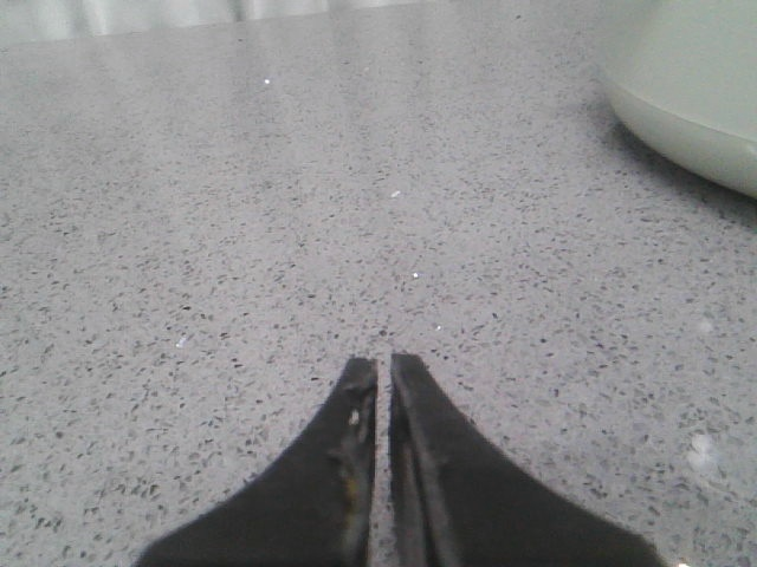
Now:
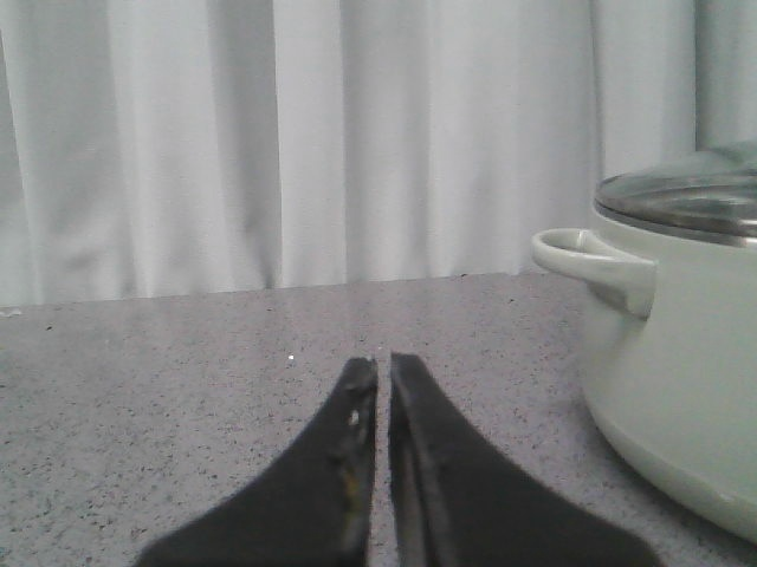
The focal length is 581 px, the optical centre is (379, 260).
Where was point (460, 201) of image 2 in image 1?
out of view
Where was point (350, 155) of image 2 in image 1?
out of view
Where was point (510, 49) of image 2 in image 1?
out of view
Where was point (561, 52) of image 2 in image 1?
out of view
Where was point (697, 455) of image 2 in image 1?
[736, 112]
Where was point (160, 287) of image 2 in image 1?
[115, 21]
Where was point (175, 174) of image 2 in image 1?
out of view
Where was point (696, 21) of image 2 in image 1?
out of view
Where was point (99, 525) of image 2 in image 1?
[65, 234]
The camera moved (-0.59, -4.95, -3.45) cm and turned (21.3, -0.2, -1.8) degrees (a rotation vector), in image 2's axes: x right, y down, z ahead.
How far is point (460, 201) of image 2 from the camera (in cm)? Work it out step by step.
Match in image 1: out of view, so can't triangulate
Depth ≈ 67.2 cm
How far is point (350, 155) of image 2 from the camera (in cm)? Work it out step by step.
Match in image 1: out of view, so can't triangulate
Depth ≈ 65.0 cm
